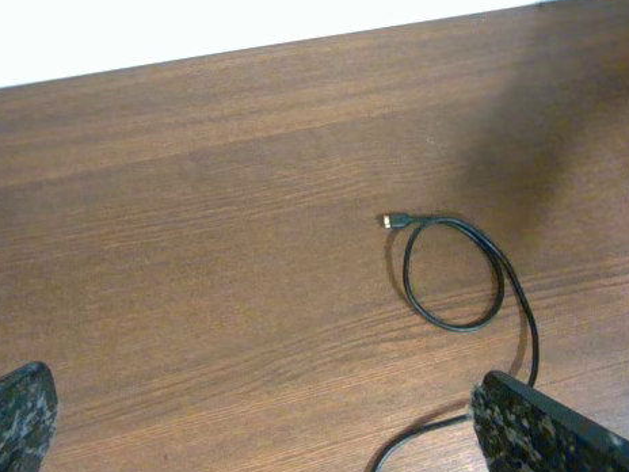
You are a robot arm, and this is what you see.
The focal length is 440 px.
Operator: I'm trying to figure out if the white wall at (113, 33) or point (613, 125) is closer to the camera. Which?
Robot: white wall at (113, 33)
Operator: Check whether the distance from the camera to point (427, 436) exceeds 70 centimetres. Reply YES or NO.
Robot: NO
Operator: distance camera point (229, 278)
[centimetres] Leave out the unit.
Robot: 44
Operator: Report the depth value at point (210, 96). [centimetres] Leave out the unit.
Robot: 54
